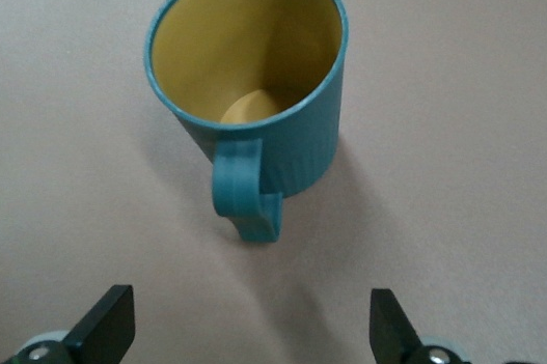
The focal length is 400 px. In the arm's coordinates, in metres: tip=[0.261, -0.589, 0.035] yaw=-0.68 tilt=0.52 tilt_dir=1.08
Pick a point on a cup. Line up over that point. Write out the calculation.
Cup: at (254, 91)
Spot straight below the gripper: (268, 315)
Gap right in the picture ≈ -0.007 m
Gap up in the picture ≈ 0.132 m
Picture right, in the arm's axes = (cos(yaw), sin(yaw)) = (cos(-0.68), sin(-0.68)) = (0.778, -0.629)
Picture up, in the arm's axes = (-sin(yaw), cos(yaw)) = (0.629, 0.778)
Move = gap right × picture right + gap up × picture up = -0.007 × (0.778, -0.629) + 0.132 × (0.629, 0.778) = (0.078, 0.107) m
Target = tip + move = (0.261, -0.589) + (0.078, 0.107) = (0.339, -0.482) m
Distance to move = √(0.078² + 0.107²) = 0.132 m
Lined up before the move (within 0.02 m)? 0.132 ≥ 0.02, so no
